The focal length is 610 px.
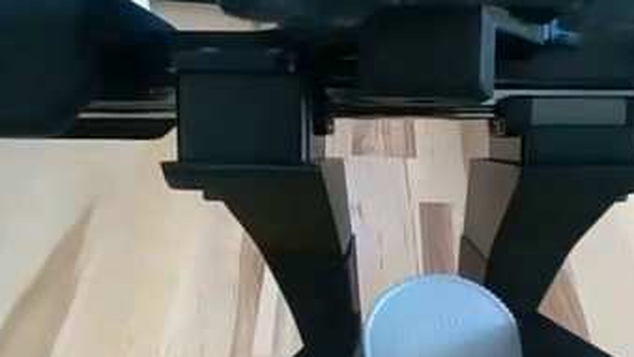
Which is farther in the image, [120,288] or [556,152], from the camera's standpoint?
[120,288]

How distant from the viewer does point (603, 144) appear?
0.365 ft

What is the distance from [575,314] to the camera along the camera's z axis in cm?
30.6

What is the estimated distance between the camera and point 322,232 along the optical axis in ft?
0.397

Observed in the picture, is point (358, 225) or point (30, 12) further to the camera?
point (358, 225)

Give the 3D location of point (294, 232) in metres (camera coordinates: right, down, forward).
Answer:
(-0.004, 0.011, 0.121)

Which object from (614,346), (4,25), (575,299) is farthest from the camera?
(575,299)

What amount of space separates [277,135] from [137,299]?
0.751ft

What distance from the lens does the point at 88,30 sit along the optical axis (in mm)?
101

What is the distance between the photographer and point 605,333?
11.74 inches

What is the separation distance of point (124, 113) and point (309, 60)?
0.038 m

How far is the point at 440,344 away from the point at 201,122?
5.7 centimetres

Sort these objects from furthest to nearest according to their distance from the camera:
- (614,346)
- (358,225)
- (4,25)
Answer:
1. (358,225)
2. (614,346)
3. (4,25)

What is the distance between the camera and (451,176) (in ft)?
1.262

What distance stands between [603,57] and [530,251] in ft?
0.134

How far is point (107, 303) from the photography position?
311 mm

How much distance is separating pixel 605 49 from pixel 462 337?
6.3 cm

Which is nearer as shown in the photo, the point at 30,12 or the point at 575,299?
the point at 30,12

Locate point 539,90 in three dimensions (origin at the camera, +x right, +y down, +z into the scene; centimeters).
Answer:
(4.2, -1.7, 11.2)

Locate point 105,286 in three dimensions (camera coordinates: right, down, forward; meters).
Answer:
(-0.107, 0.056, 0.319)

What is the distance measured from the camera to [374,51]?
0.098m

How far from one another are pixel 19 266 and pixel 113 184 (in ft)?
0.231

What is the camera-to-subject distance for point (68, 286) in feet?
1.047
